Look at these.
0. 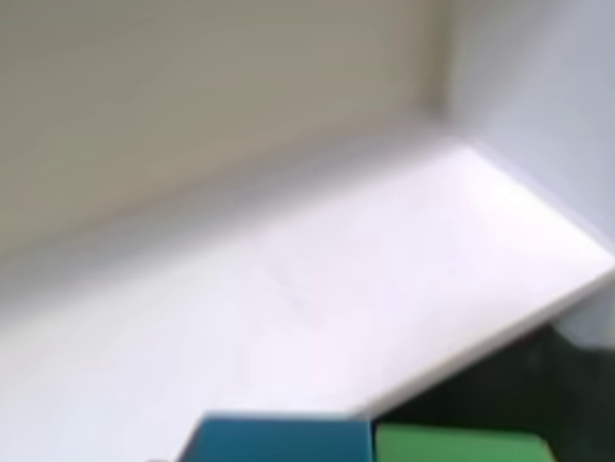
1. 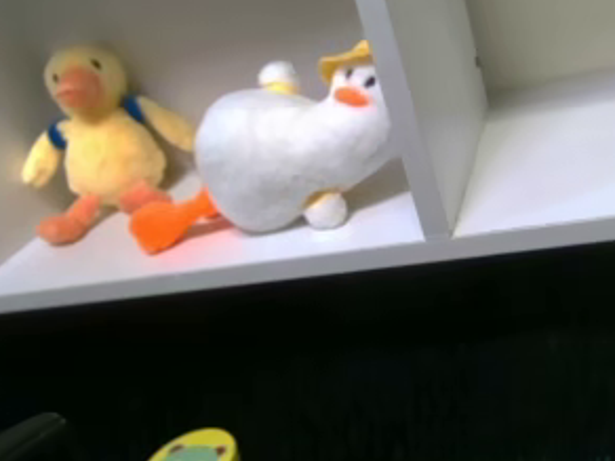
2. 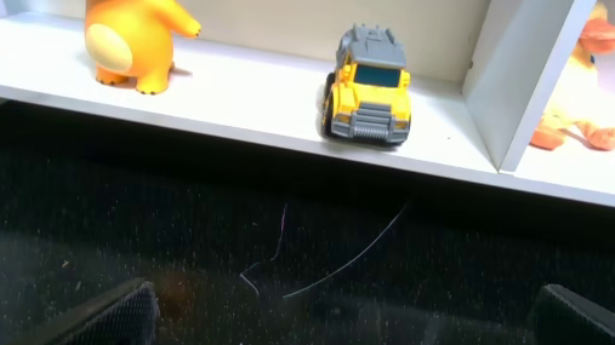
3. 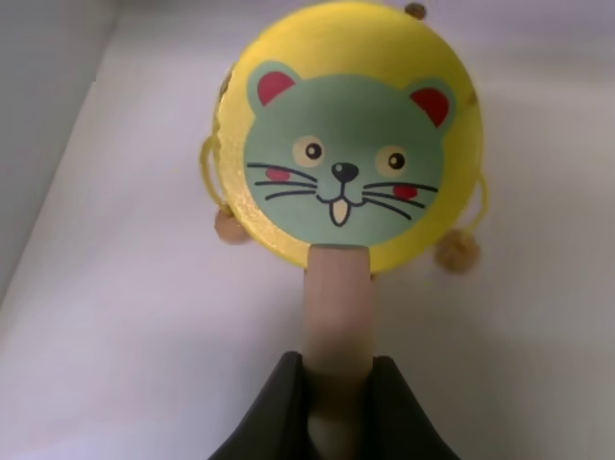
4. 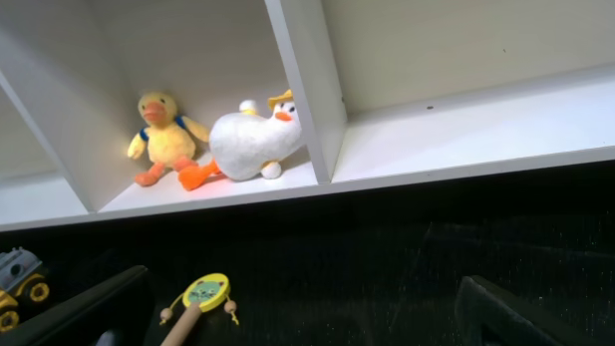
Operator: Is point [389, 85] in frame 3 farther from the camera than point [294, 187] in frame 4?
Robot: no
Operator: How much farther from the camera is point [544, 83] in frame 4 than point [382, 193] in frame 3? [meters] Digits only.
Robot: 0.239
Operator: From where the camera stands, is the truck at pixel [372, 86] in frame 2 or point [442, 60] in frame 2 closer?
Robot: truck at pixel [372, 86] in frame 2
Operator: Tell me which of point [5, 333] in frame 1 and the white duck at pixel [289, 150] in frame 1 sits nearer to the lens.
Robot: white duck at pixel [289, 150] in frame 1
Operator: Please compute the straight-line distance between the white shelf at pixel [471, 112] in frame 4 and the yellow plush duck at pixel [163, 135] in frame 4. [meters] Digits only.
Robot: 0.346
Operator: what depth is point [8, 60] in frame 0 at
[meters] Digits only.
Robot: 0.450
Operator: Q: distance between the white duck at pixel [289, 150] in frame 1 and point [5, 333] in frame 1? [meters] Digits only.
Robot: 0.335
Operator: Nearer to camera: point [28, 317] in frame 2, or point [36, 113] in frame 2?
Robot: point [28, 317] in frame 2
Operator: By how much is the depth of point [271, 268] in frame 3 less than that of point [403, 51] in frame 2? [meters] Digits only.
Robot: 0.154
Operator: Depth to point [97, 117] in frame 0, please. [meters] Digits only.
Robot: 0.500
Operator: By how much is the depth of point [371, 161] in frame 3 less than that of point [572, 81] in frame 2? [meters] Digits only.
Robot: 0.237
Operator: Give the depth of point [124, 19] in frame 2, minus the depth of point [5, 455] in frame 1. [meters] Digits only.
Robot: 0.216
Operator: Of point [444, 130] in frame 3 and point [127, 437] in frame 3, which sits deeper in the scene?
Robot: point [127, 437] in frame 3
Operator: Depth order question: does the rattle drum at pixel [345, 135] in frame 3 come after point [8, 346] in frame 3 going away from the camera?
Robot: no
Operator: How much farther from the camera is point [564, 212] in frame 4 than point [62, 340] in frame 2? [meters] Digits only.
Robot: 0.209
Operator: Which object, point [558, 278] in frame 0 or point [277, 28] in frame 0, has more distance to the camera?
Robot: point [277, 28] in frame 0
